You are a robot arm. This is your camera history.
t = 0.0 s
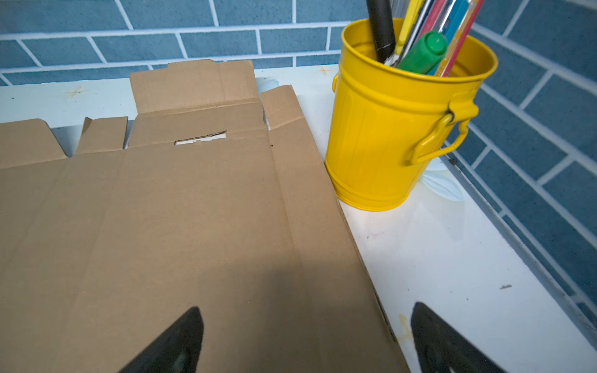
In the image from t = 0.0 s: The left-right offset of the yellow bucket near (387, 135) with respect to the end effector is 5.8 cm right.
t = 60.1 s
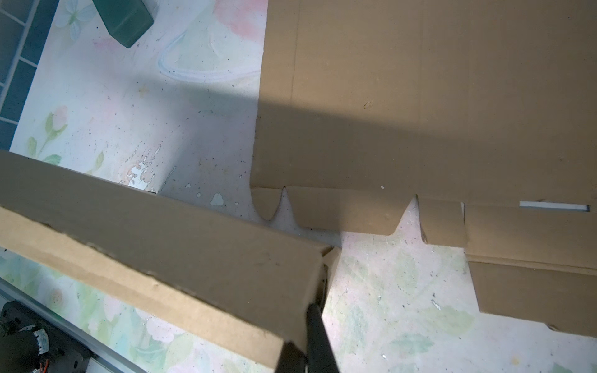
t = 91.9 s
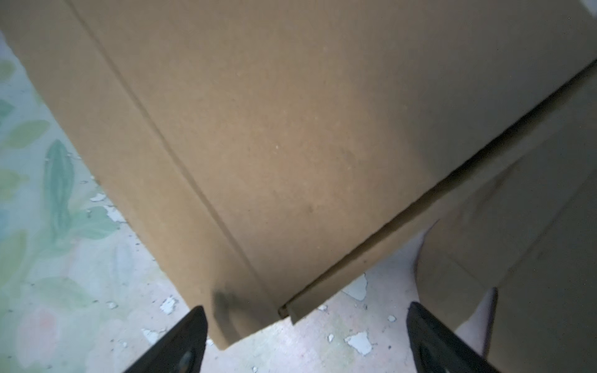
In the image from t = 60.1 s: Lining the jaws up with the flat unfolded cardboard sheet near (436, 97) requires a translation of 16.2 cm right and 7.2 cm up.
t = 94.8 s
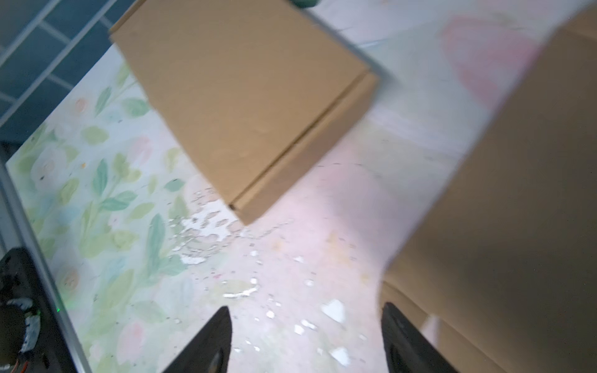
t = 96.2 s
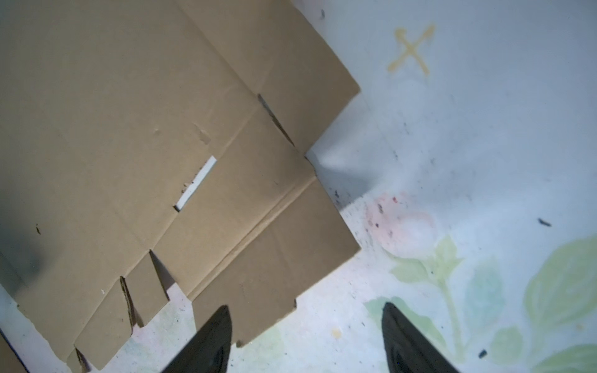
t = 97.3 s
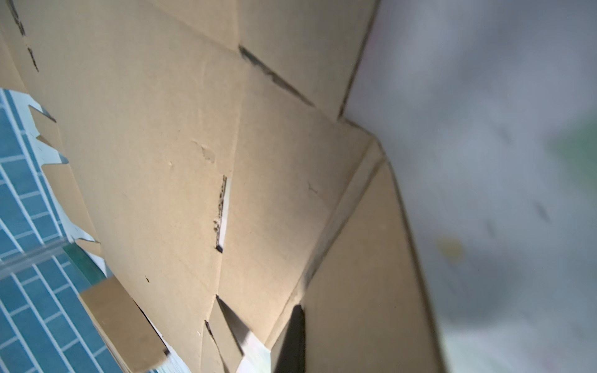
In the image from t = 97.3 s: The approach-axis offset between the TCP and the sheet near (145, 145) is 7.1 cm.
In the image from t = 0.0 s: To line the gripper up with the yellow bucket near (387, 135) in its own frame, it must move 5.7 cm up.
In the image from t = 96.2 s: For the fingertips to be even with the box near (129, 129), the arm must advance 11.5 cm.
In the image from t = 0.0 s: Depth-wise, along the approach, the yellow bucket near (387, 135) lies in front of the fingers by 7.9 cm.
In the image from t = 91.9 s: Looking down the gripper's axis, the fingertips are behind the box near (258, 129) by 2.2 cm.
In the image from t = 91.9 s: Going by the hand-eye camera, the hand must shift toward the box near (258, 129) up.
